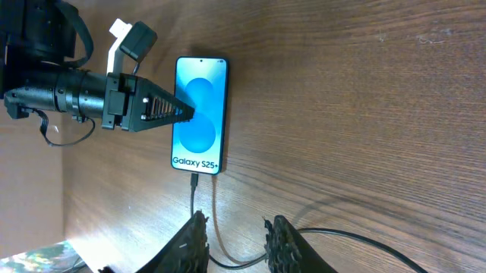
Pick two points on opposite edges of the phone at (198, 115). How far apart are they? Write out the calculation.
Actual span ≈ 15.8 cm
Edge pixels: (196, 171), (202, 58)
Apparent span = √((202 - 196)² + (171 - 58)²) = 113 px
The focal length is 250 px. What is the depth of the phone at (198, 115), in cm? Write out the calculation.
Distance from the camera = focal length · actual span / apparent span = 250 · 15.8 / 113 = 35.0 cm
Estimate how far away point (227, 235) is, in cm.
34.2
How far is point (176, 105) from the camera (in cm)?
31.4
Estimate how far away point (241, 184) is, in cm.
32.3
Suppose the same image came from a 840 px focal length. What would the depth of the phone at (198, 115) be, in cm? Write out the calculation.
Distance from the camera = focal length · actual span / apparent span = 840 · 15.8 / 113 = 117.5 cm
